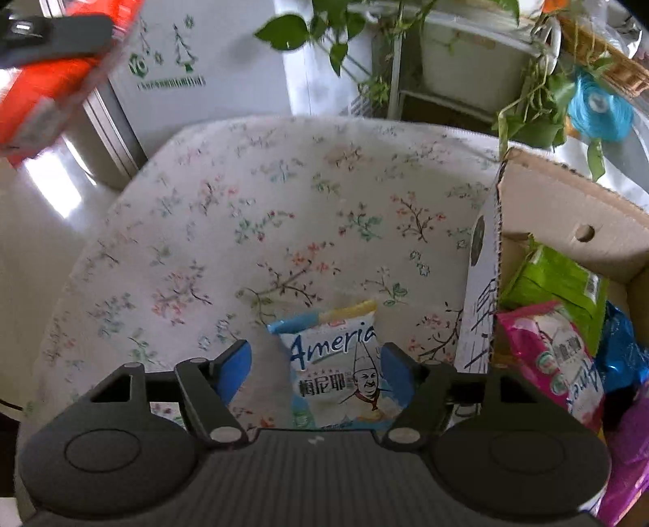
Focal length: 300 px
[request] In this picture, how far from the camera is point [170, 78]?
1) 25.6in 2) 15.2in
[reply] 2)
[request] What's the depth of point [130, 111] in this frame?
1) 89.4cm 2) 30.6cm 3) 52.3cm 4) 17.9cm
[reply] 3)
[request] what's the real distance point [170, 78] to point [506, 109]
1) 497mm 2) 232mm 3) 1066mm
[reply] 1)
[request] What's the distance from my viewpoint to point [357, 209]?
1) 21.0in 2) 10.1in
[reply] 2)
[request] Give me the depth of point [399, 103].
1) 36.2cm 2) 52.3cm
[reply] 2)
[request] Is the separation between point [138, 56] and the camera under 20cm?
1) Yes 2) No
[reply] 2)
